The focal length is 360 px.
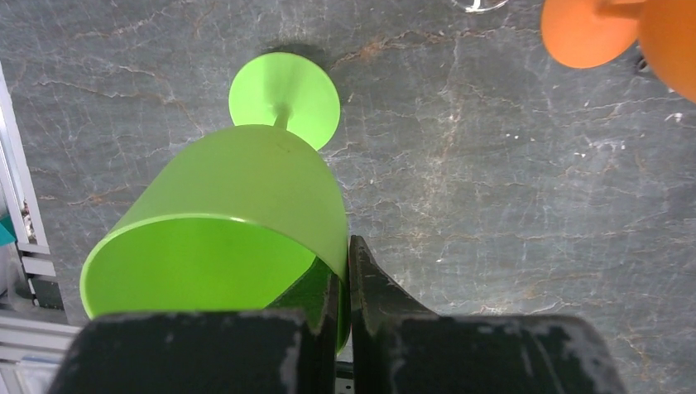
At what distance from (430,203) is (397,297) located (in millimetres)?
239

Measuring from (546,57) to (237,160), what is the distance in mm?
246

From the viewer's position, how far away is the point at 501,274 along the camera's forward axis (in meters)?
0.348

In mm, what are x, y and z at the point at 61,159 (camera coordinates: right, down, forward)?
(-240, -31, 300)

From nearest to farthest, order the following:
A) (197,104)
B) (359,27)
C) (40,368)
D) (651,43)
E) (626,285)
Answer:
(651,43) → (359,27) → (197,104) → (626,285) → (40,368)

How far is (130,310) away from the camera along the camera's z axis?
0.121 m

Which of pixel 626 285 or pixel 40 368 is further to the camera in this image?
pixel 40 368

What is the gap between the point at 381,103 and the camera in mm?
274

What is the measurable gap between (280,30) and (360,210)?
0.515ft

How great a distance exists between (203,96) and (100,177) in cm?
12.3

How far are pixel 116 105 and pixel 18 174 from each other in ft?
0.403

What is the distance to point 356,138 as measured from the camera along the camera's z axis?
0.942 feet

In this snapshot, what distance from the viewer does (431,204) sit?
1.028 feet

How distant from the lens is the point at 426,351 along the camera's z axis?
0.032 m

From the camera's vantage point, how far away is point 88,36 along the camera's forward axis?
255 mm

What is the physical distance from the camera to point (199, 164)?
0.366ft

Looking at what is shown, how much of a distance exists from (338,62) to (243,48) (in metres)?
0.069

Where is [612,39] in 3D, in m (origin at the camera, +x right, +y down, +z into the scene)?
(0.186, -0.111, 0.246)

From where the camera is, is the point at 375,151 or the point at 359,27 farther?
the point at 375,151

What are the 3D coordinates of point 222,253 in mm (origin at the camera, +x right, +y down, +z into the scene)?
(-56, 25, 160)

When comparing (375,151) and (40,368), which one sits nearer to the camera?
(375,151)

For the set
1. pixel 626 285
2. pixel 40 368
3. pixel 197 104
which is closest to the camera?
pixel 197 104

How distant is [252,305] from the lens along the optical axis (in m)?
0.151
